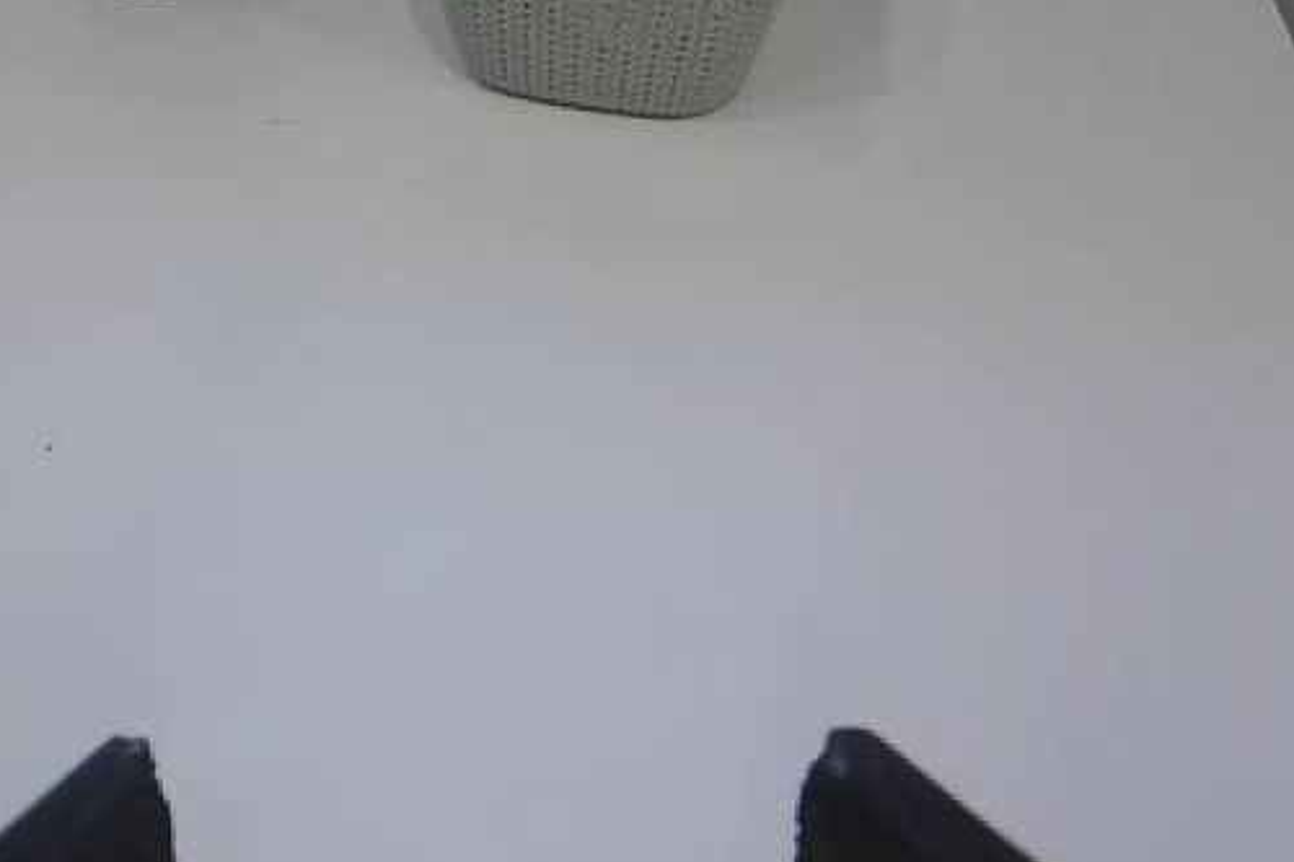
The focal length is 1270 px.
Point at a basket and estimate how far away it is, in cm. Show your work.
Location: (622, 34)
Opposite edges: (449, 24), (772, 24)
Size in the image = 772 - 449 = 323 px
Real size ≈ 13.1 cm
Depth = focal length * real size / size in the image = 1270 * 13.1 / 323 = 51.5 cm
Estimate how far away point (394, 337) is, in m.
0.452
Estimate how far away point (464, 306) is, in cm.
46.2
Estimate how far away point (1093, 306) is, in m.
0.472
